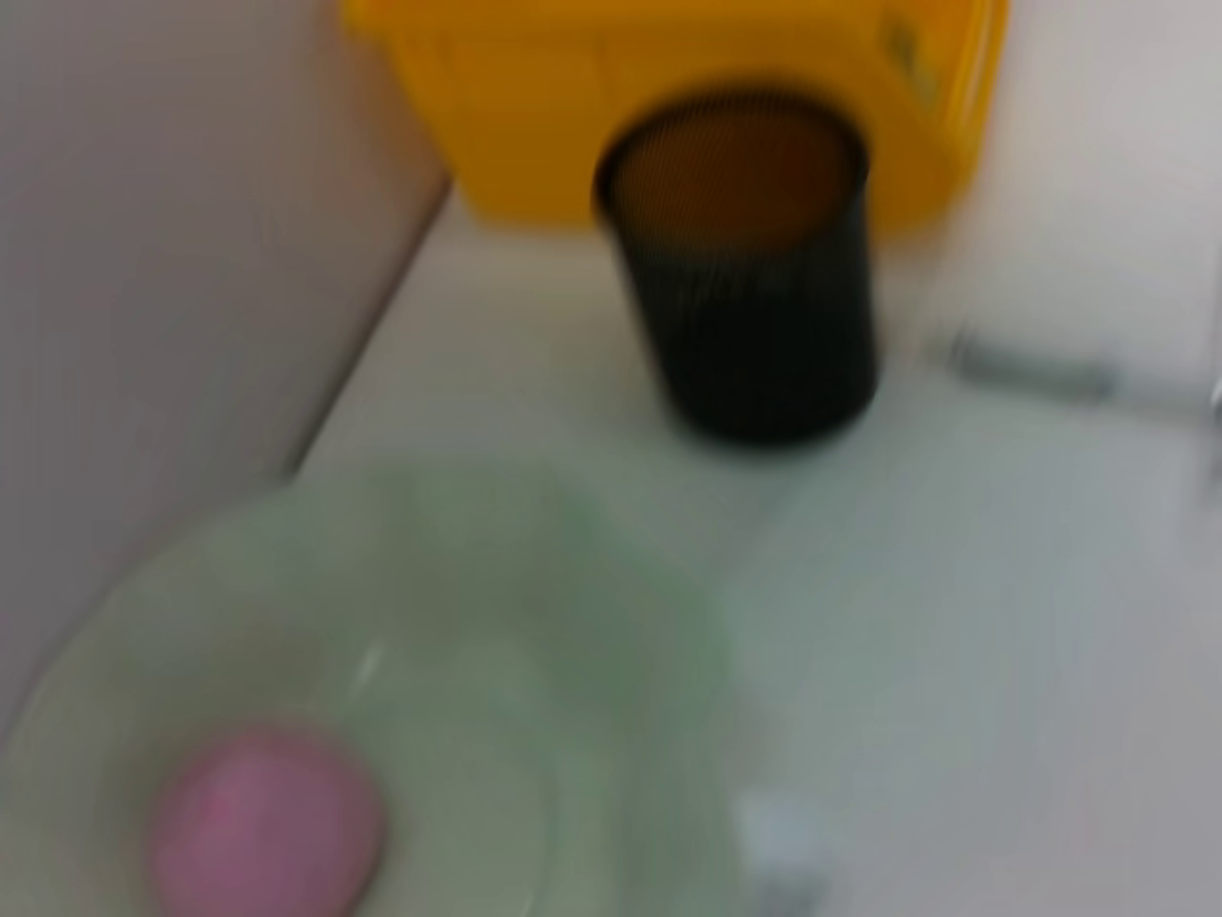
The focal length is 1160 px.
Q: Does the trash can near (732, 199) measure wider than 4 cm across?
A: yes
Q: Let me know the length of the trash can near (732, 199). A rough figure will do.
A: about 11 cm
